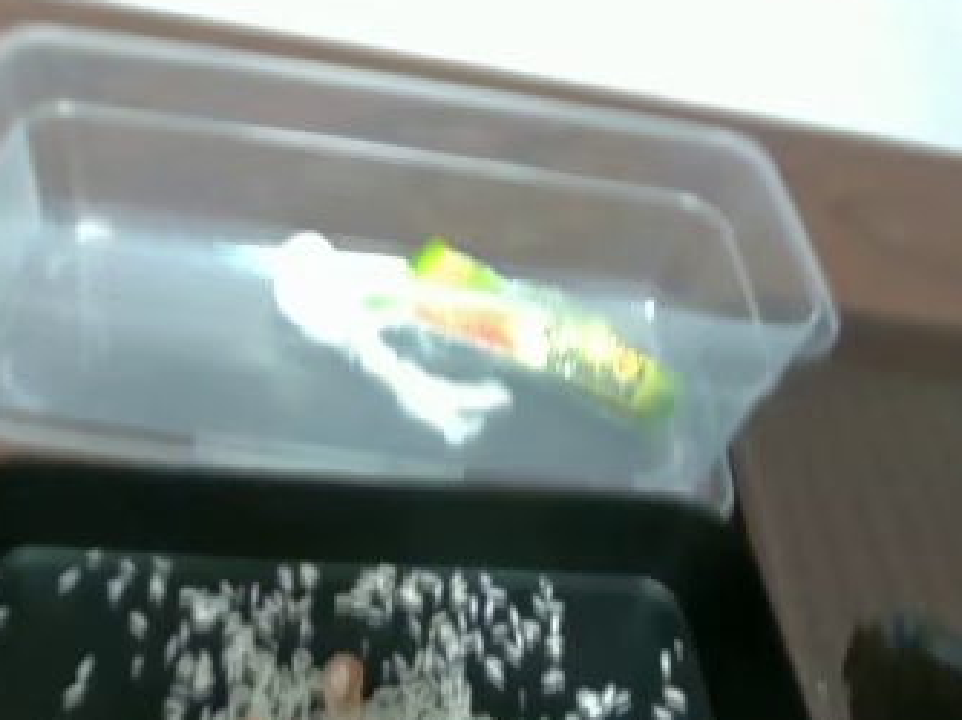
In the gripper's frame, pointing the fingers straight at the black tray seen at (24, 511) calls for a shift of 12.8 centimetres left and 11.8 centimetres down.
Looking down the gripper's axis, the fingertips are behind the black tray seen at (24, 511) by 18.6 centimetres.
